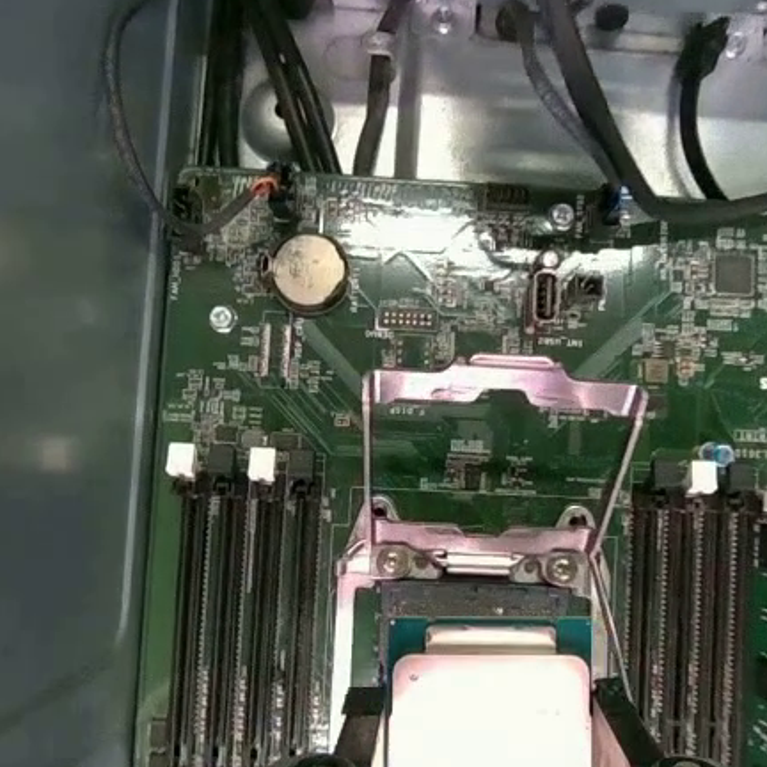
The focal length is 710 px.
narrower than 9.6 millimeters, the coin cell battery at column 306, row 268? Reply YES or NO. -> NO.
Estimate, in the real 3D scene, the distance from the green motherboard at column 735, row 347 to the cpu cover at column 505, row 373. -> That's roughly 95 millimeters.
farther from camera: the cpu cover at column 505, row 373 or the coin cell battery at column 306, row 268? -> The coin cell battery, it's more distant.
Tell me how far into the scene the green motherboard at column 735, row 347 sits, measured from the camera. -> It's 205 millimeters away.
